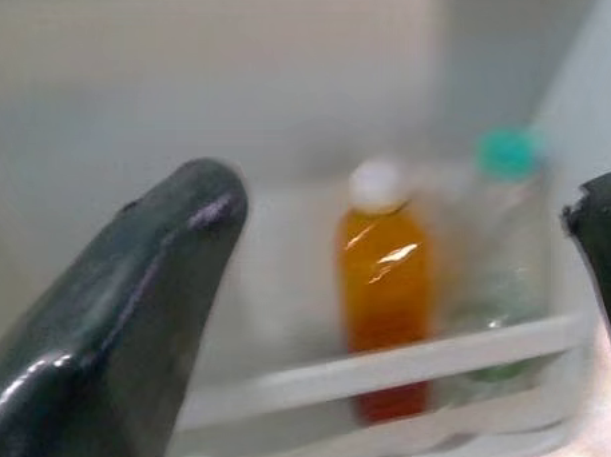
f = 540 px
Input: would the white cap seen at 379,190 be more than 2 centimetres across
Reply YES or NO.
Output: YES
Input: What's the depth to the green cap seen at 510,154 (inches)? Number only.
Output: 11
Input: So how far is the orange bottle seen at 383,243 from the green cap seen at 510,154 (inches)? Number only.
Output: 3
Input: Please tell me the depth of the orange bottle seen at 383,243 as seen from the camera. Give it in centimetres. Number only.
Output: 30
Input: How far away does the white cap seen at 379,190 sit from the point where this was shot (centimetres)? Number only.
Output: 30
